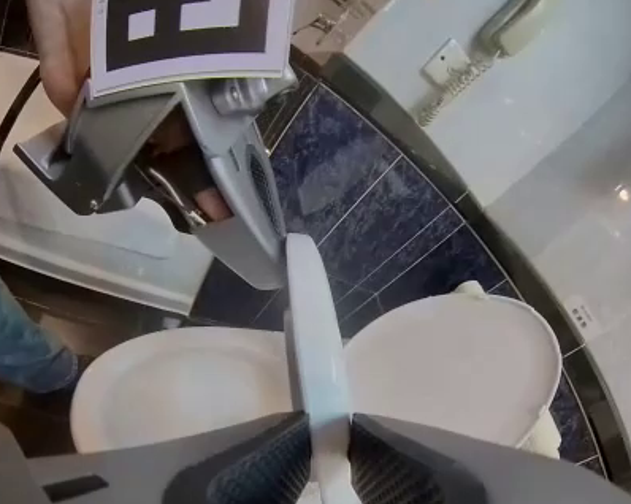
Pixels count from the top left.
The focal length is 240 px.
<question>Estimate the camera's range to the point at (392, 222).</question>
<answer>646 millimeters.</answer>
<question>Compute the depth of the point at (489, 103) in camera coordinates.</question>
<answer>430 millimeters.</answer>
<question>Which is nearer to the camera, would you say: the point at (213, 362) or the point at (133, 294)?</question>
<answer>The point at (213, 362).</answer>
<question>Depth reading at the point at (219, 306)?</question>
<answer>803 millimeters.</answer>
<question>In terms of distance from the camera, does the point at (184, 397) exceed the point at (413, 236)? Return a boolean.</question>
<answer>False</answer>
